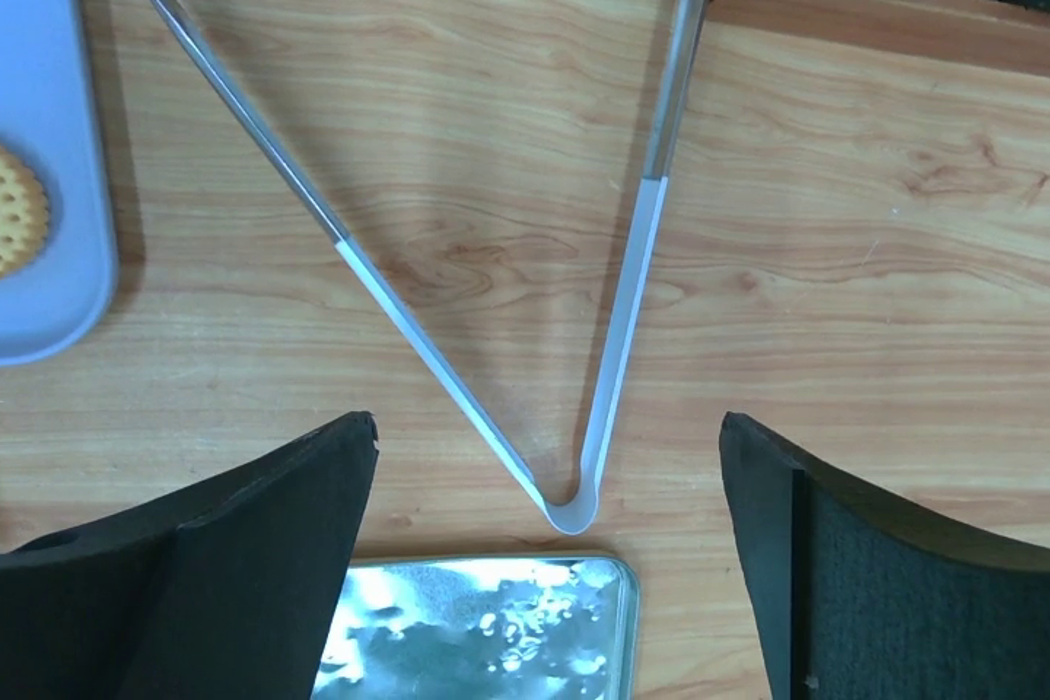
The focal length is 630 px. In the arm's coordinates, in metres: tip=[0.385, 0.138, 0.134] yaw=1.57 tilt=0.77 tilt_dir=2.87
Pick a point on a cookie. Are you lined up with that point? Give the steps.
Cookie: pixel (2, 200)
Spot straight below the gripper: (489, 357)
Gap right in the image: about -0.156 m
Gap up in the image: about 0.060 m
Image right, in the arm's axes = (cos(yaw), sin(yaw)) = (cos(1.57), sin(1.57)) = (0.001, 1.000)
Image up, in the arm's axes = (-sin(yaw), cos(yaw)) = (-1.000, 0.001)
Move = gap right * image right + gap up * image up = -0.156 * (0.001, 1.000) + 0.060 * (-1.000, 0.001) = (-0.060, -0.156) m
Goal = tip + move = (0.385, 0.138) + (-0.060, -0.156) = (0.325, -0.018) m
Distance to move = sqrt((-0.060)^2 + (-0.156)^2) = 0.167 m
Lined up (within 0.02 m)? 0.167 >= 0.02, so no
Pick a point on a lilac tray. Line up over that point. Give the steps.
Lilac tray: pixel (28, 312)
Spot straight below the gripper: (489, 357)
Gap right in the image: about -0.158 m
Gap up in the image: about 0.023 m
Image right, in the arm's axes = (cos(yaw), sin(yaw)) = (cos(1.57), sin(1.57)) = (0.001, 1.000)
Image up, in the arm's axes = (-sin(yaw), cos(yaw)) = (-1.000, 0.001)
Move = gap right * image right + gap up * image up = -0.158 * (0.001, 1.000) + 0.023 * (-1.000, 0.001) = (-0.023, -0.158) m
Goal = tip + move = (0.385, 0.138) + (-0.023, -0.158) = (0.362, -0.020) m
Distance to move = sqrt((-0.023)^2 + (-0.158)^2) = 0.160 m
Lined up to begin with (within 0.02 m)? 0.160 >= 0.02, so no
